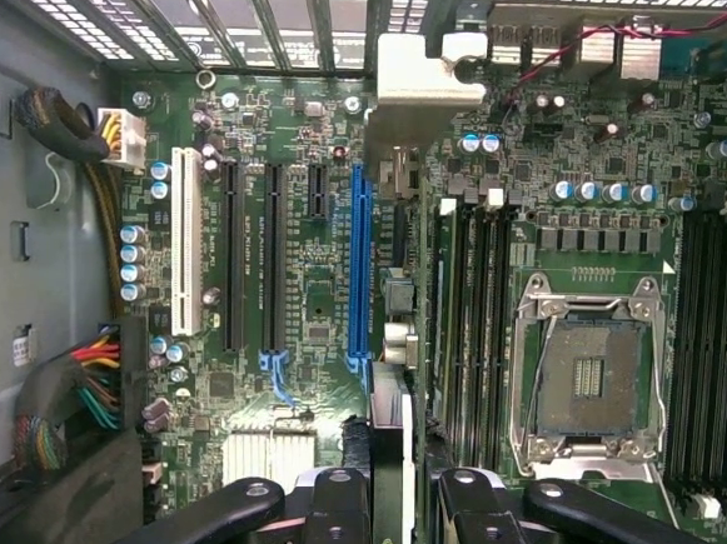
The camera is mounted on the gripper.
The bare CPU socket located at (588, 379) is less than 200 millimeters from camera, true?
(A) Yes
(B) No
B
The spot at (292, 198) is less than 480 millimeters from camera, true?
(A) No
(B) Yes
B
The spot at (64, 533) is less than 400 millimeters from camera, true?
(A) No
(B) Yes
B
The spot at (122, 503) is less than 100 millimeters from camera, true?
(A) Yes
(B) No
B
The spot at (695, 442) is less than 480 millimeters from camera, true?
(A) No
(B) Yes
B
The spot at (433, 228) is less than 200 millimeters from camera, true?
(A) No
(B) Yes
A
